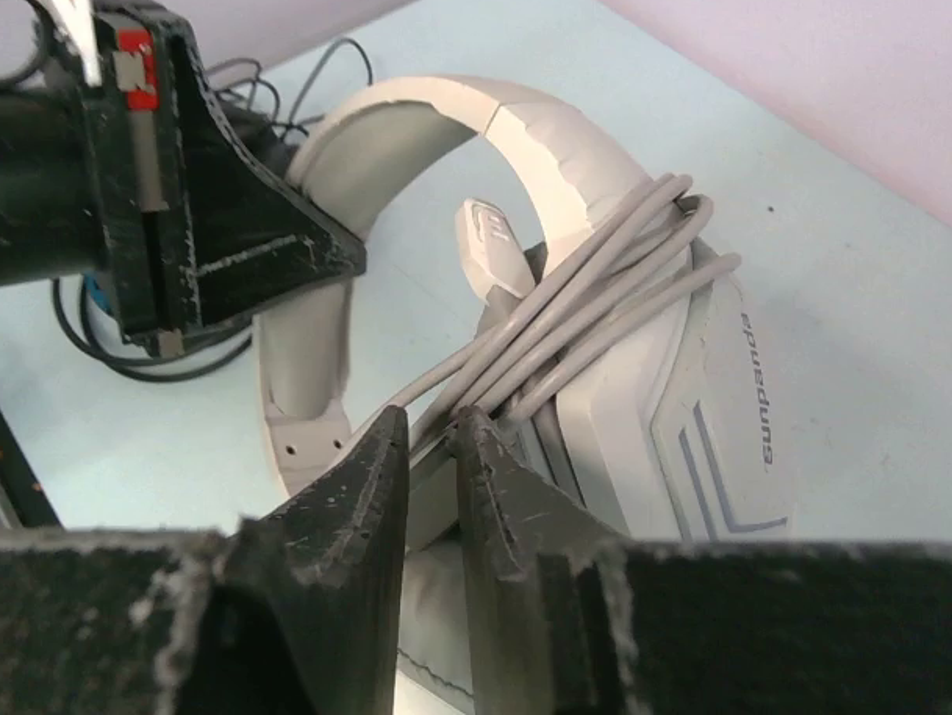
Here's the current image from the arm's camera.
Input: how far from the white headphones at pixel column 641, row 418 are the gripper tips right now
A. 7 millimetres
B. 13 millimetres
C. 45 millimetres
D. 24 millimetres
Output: C.
